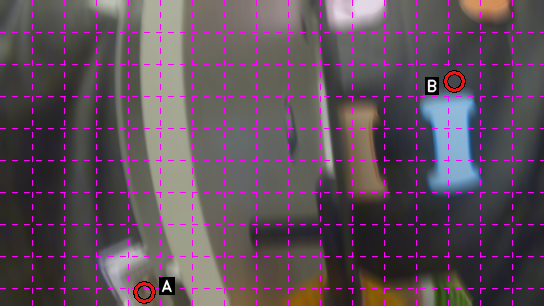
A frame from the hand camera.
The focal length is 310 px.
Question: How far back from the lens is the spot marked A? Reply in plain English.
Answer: I'd estimate 30 inches.

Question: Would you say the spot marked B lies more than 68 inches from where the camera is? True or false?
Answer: false

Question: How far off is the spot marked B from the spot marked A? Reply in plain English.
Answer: About 44 inches.

